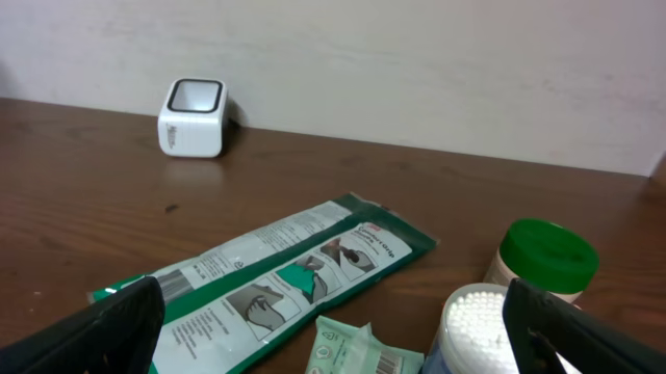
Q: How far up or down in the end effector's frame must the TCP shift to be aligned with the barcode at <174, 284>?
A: The gripper should go 12.2 cm down.
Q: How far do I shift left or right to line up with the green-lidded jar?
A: From here, 16.4 cm to the right.
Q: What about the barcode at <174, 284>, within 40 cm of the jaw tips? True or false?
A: True
